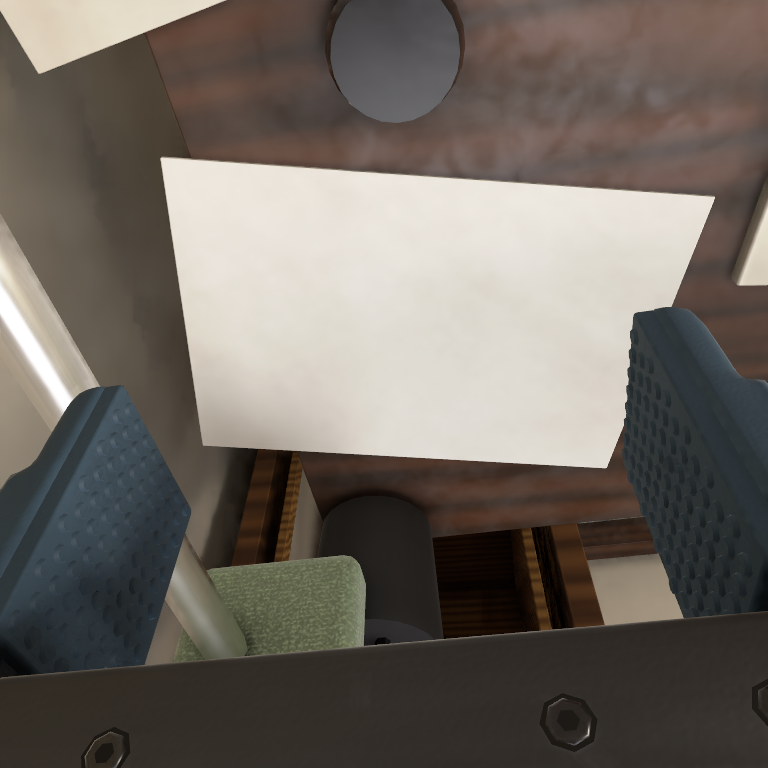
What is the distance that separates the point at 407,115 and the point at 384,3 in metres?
0.05

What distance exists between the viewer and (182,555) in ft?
1.10

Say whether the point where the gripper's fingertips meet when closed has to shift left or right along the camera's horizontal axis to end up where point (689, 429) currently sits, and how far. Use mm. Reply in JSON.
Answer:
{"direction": "right", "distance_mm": 44}

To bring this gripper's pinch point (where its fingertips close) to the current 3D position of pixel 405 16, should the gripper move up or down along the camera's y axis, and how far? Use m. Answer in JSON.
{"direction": "up", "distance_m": 0.189}

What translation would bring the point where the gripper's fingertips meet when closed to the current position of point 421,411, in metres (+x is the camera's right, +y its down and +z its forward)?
(0.030, 0.014, 0.381)

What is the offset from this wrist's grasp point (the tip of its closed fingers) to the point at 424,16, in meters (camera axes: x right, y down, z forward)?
(0.020, -0.189, 0.188)

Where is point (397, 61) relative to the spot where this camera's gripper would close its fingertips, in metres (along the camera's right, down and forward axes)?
(0.007, -0.173, 0.201)

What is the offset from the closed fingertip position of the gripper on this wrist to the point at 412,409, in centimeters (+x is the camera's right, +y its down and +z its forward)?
(2.2, 1.2, 38.0)

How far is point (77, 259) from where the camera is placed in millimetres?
617

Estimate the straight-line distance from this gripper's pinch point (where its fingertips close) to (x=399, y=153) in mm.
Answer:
296

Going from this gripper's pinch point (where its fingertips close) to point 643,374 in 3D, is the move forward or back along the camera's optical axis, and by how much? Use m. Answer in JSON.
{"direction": "back", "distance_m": 0.019}

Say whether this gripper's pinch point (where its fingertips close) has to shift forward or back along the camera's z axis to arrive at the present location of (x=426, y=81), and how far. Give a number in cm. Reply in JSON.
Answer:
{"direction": "forward", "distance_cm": 20.6}

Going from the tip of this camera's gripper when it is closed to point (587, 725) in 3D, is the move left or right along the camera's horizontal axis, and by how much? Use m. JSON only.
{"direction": "right", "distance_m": 0.018}

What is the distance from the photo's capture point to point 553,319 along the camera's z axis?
45.7 centimetres

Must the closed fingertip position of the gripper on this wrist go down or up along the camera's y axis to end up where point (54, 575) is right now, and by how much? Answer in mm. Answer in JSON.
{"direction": "down", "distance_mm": 21}

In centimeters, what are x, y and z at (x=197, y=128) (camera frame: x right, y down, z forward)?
(-10.9, -15.0, 38.1)

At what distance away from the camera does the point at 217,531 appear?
0.86m

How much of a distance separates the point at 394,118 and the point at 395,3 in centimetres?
5.4

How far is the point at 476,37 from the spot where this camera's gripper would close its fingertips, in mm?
297

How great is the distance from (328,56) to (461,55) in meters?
0.07
